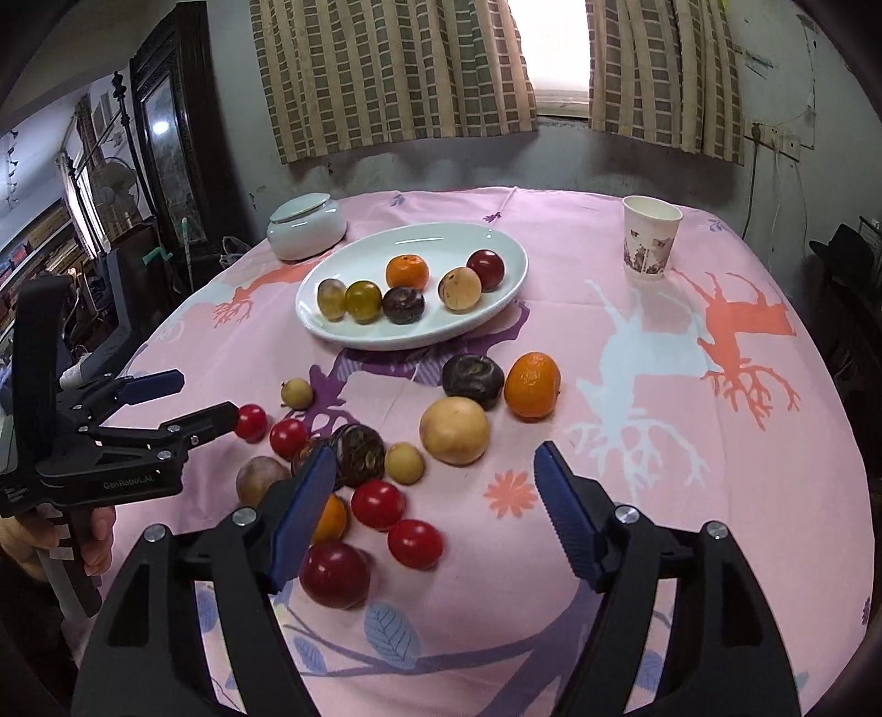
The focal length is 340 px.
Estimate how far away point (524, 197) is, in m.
0.531
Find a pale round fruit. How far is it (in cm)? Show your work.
Pixel: (455, 427)
Edge pixels: (419, 431), (489, 431)
Size in pixels = 489 - 419 = 70 px
True size ≈ 4.5 cm
Depth = focal length · true size / size in pixels = 340 · 4.5 / 70 = 21.9 cm
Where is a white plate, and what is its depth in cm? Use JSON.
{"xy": [445, 247], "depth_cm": 42.3}
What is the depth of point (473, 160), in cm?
94.5
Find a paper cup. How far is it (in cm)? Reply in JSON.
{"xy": [650, 220], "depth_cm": 27.3}
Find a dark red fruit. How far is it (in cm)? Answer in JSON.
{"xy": [378, 504], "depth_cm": 17.9}
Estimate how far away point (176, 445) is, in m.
0.124
